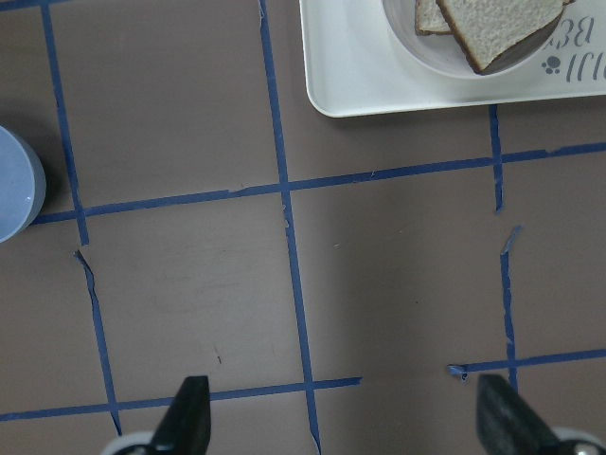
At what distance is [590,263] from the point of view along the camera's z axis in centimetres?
49.4

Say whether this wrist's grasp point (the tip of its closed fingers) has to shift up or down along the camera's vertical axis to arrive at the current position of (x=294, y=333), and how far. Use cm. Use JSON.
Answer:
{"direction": "down", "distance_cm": 6.7}

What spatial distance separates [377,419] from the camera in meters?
0.53

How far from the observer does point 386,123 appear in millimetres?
489

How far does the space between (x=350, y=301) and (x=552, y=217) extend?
0.24 metres

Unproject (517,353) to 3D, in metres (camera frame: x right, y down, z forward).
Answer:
(0.245, 0.147, 0.510)

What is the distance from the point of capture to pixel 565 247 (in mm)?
492

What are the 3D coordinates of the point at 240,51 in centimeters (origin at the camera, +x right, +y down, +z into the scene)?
(-7.3, -19.4, 48.6)

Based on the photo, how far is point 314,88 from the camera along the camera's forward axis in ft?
1.59

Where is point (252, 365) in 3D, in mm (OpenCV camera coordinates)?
(-66, 166, 524)

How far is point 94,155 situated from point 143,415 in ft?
1.04

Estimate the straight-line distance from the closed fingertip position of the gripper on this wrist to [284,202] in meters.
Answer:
0.35

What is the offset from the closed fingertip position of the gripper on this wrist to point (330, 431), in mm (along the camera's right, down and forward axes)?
(17, 190, 370)

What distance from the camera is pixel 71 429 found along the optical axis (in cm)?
53.9

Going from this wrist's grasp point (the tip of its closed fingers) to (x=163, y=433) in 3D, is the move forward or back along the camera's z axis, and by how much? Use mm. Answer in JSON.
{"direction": "back", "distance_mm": 48}

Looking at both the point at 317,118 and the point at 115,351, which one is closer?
the point at 317,118

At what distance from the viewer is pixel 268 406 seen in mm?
529

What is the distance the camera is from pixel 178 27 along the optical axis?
1.590ft

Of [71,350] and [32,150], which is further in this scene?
[71,350]

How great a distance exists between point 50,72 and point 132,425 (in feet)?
1.40

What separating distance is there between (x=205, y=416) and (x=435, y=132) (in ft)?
1.39

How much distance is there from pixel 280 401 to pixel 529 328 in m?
0.30

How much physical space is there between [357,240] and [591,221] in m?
0.26

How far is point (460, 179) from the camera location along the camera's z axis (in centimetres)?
49.0
